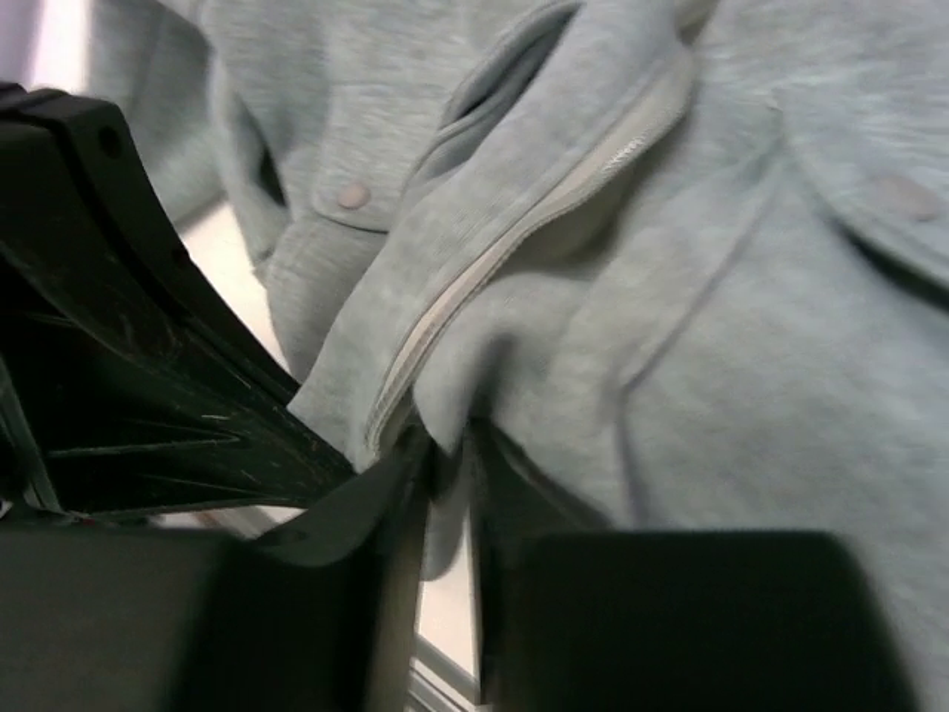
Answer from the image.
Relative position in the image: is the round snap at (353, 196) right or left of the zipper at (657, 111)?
left
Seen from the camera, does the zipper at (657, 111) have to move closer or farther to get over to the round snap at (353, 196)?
farther
